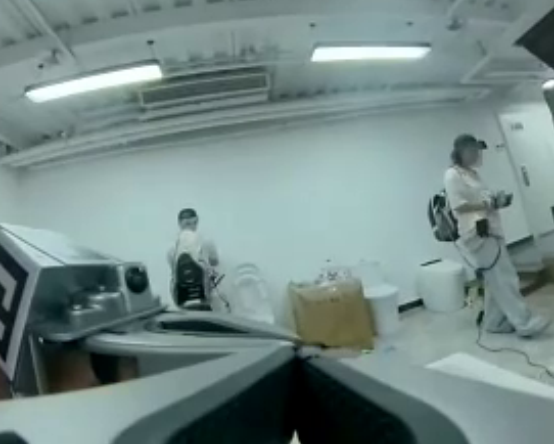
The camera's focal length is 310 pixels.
For this image, determine the depth of the surface at (420, 168). In m, please.
3.67
Which one is farther, camera-wise: the surface at (268, 21) or the surface at (512, 129)?
surface at (512, 129)
For this image, determine the depth of the surface at (223, 166). In m, please.
3.47
